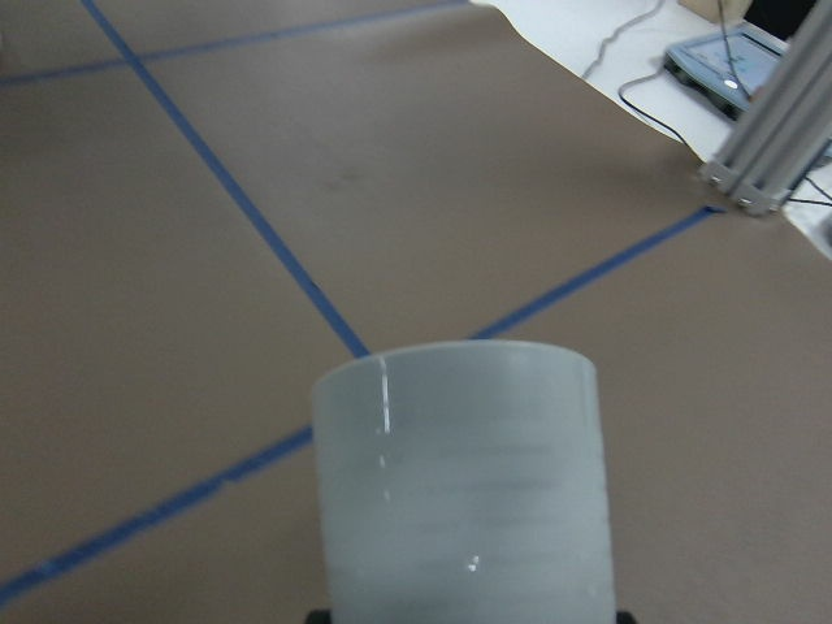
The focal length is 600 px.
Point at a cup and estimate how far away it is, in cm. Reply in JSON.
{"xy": [460, 449], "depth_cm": 10.8}
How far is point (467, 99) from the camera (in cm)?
53.5
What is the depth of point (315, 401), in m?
0.14
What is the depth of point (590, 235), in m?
0.47
